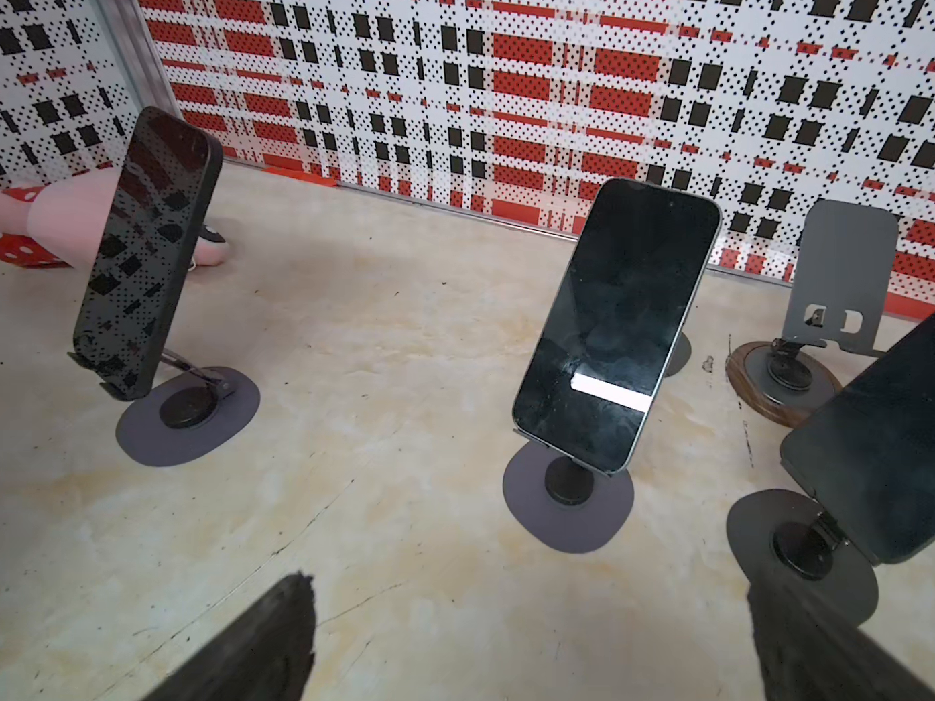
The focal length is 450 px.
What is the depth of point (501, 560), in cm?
26.3
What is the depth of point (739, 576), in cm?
26.6
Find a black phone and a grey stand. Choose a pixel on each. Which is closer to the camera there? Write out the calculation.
Black phone: pixel (647, 238), depth ~ 24.6 cm
Grey stand: pixel (576, 515), depth ~ 28.5 cm
Compare the depths: 24.6 < 28.5
Answer: black phone
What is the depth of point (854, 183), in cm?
47.5
